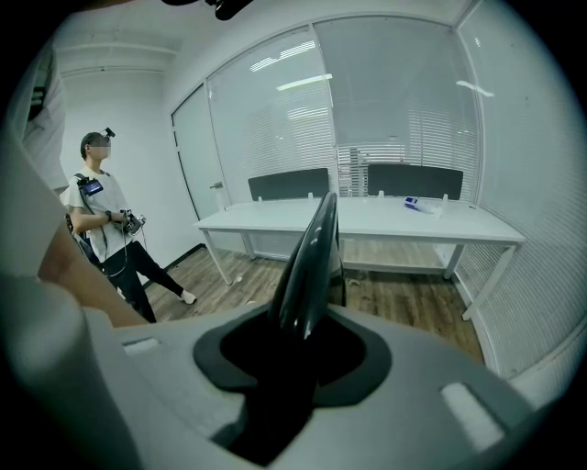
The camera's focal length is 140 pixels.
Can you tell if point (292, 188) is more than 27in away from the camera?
Yes.
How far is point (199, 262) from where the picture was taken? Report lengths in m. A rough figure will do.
1.88m.
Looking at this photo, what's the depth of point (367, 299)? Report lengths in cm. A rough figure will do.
103cm.
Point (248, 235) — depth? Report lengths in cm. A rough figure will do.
173cm.
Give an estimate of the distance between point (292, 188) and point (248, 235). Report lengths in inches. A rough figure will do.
35in.
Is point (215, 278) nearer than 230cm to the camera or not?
Yes.
